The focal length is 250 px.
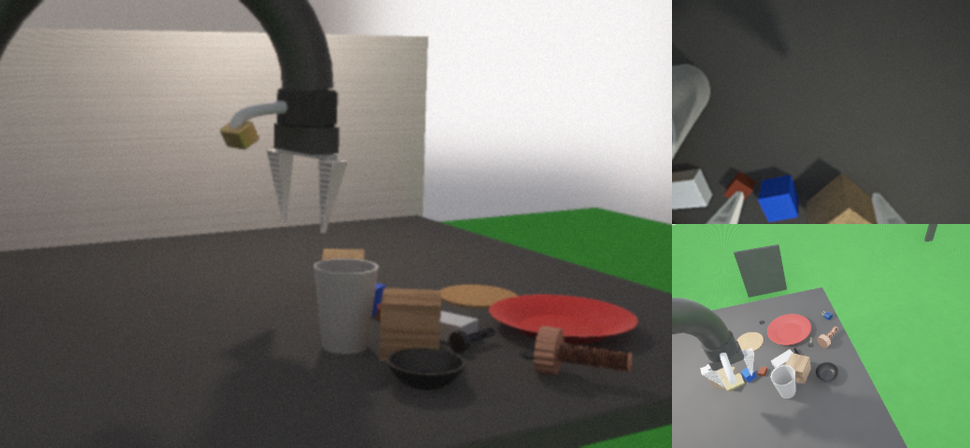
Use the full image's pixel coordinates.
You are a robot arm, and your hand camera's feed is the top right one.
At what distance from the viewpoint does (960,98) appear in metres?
0.229

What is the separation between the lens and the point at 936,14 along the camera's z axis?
200 millimetres

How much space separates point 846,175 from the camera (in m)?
0.253

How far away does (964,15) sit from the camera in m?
0.200

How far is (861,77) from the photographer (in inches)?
8.58

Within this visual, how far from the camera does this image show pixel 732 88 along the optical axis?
214mm

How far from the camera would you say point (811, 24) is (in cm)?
20.0
